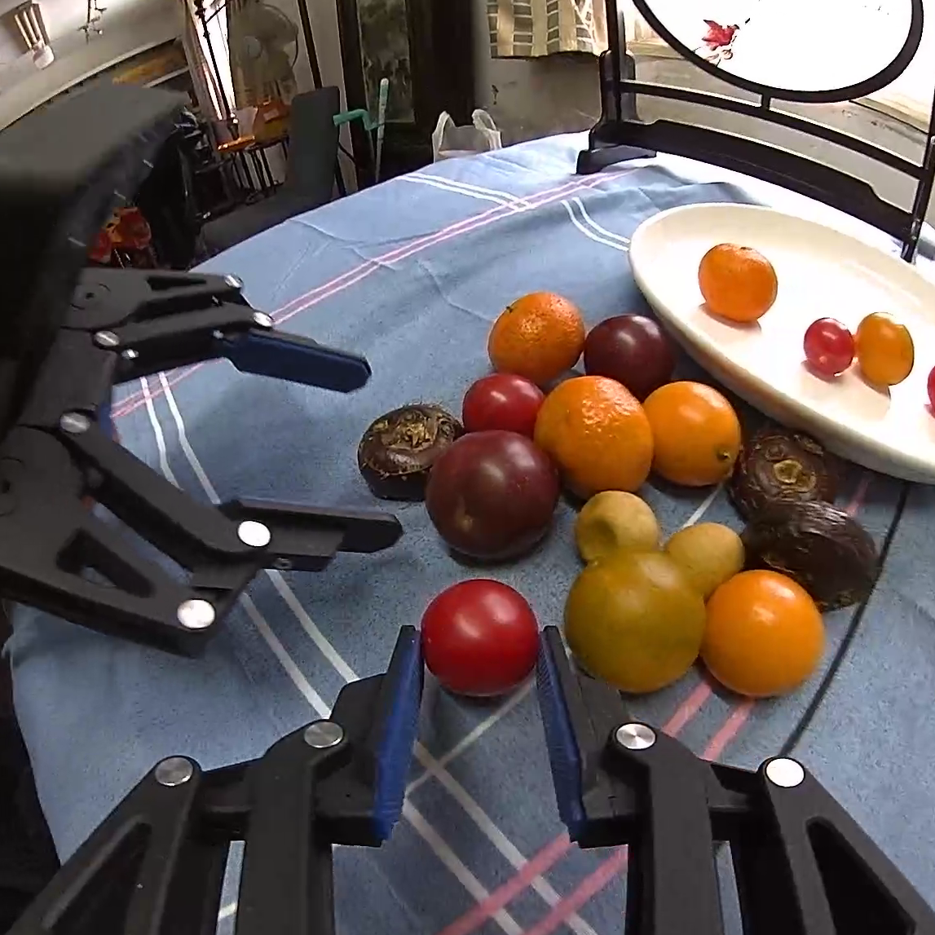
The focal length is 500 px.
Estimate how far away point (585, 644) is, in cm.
12.0
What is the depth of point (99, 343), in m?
0.115
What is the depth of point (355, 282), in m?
0.301
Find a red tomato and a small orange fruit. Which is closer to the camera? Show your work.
Red tomato: pixel (479, 630), depth ≈ 11.3 cm
Small orange fruit: pixel (539, 336), depth ≈ 19.3 cm
Depths: 11.3 < 19.3
Closer: red tomato
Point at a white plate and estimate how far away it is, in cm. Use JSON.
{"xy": [828, 273], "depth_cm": 26.2}
